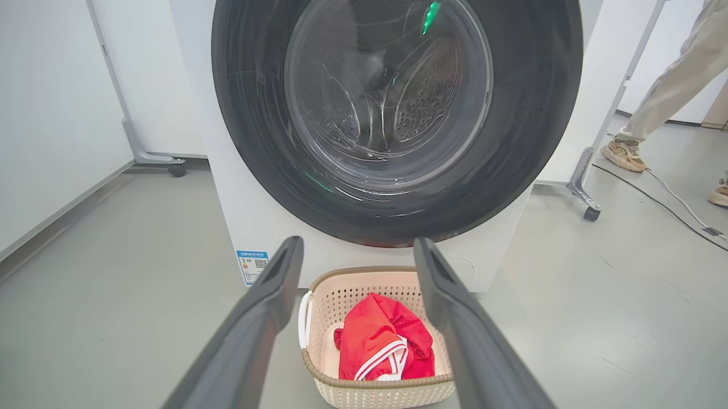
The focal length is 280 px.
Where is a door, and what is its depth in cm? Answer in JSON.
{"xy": [529, 113], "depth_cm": 34.3}
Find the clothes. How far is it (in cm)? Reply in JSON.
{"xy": [381, 341], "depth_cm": 44.5}
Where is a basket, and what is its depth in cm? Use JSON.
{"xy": [369, 392], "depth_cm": 35.4}
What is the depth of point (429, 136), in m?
0.47
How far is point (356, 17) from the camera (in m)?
0.38
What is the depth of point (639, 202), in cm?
113.2
